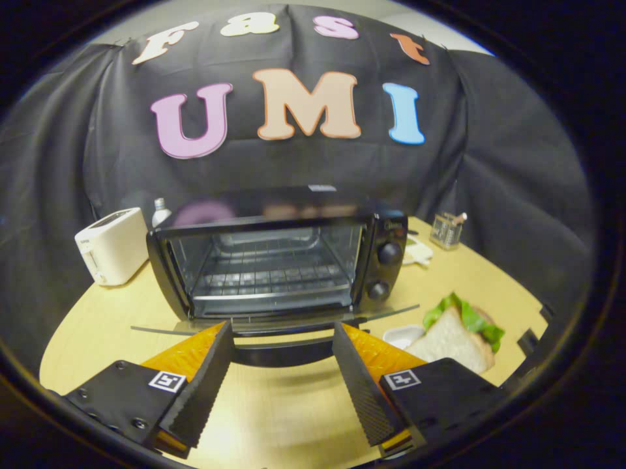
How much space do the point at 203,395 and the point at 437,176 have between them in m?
1.01

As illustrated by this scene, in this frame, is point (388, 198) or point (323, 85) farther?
point (388, 198)

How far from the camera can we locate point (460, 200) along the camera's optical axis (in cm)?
87.0

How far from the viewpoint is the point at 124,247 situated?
1.247 feet

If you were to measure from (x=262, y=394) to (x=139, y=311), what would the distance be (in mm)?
316

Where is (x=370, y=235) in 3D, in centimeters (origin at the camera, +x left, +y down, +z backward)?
(-7.5, 0.1, -26.9)

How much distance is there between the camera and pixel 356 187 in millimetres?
738

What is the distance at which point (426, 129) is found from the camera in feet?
2.22

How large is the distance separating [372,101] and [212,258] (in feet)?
2.54

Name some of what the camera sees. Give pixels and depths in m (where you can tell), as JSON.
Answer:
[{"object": "small white dish", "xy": [402, 335], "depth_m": 0.254}, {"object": "white pop-up toaster", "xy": [112, 245], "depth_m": 0.336}, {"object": "desk", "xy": [282, 404]}, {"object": "door handle", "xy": [283, 353]}, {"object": "small bottle", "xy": [161, 212], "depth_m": 0.431}, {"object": "toaster oven", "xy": [282, 260]}]

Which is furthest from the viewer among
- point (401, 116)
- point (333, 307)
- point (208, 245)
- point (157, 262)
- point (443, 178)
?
point (443, 178)

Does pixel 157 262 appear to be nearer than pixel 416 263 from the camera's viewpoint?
Yes

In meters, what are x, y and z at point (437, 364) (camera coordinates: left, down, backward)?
(-0.060, 0.065, -0.066)

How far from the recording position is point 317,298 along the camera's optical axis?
326mm

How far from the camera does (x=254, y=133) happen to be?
0.59 meters

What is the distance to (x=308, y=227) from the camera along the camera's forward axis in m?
0.25

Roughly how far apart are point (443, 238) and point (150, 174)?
101.8cm

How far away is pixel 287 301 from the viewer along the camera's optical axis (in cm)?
31.5
